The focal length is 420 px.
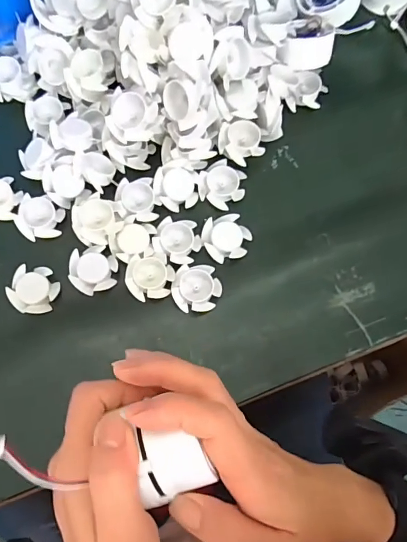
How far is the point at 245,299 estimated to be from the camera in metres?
0.364

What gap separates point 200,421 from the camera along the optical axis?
180 millimetres

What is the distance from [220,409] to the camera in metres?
0.185

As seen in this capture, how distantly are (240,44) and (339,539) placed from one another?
1.192 ft

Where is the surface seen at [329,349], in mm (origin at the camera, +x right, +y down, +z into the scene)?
(104, 71, 353)

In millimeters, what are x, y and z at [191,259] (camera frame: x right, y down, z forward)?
(-12, -4, 367)

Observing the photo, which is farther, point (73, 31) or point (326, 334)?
point (73, 31)

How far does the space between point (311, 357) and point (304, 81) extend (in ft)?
0.842

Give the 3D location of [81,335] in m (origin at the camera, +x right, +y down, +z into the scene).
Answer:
(-0.103, 0.058, 0.340)

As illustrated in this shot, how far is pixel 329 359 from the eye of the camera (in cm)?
35.1

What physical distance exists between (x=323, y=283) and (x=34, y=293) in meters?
0.243

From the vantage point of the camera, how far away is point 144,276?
357mm

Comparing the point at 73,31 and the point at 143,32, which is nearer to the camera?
the point at 143,32

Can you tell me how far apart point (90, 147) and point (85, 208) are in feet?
0.192

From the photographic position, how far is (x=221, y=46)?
364mm

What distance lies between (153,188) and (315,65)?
0.185 meters

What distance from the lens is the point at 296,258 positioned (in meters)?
0.379

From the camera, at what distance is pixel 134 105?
0.362 m

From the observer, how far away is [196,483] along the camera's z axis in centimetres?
19.3

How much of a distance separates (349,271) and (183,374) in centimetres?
22.2
